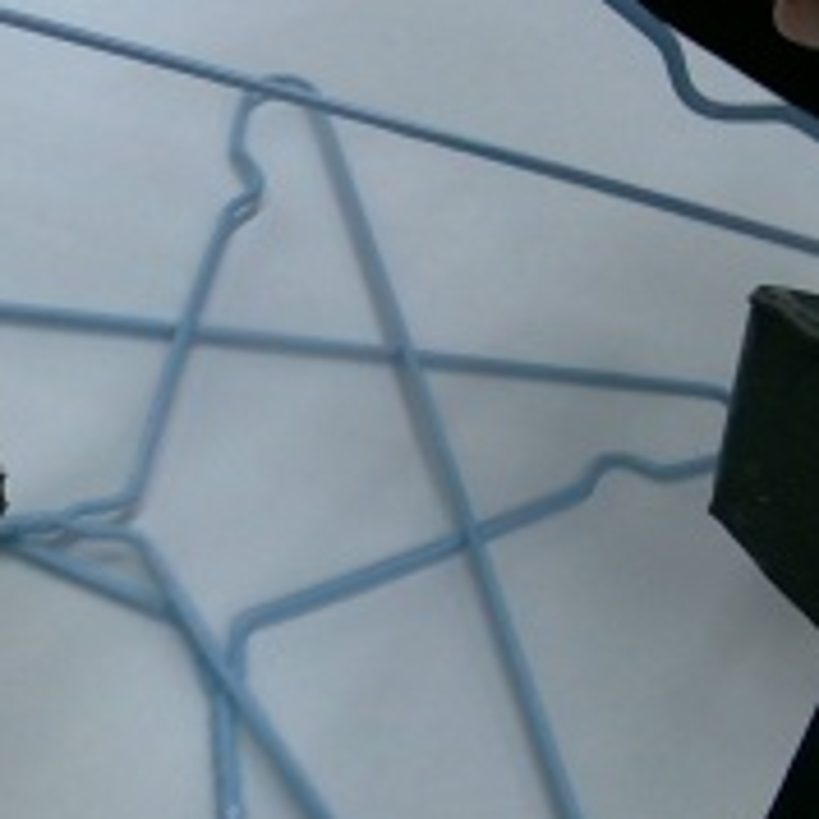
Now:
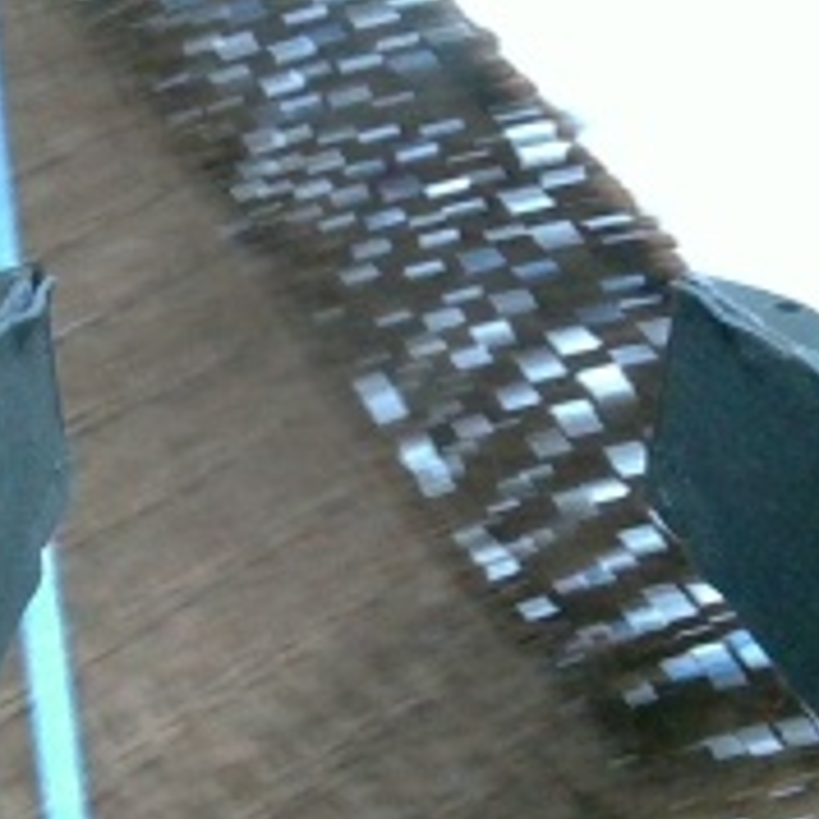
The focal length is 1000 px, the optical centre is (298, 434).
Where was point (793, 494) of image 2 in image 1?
on the gripper
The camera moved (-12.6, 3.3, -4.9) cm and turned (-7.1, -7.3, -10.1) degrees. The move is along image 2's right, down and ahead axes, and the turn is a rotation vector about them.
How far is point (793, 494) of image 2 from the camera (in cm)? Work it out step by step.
In image 1: it moves with the camera, so can't triangulate
Estimated depth: about 9.1 cm
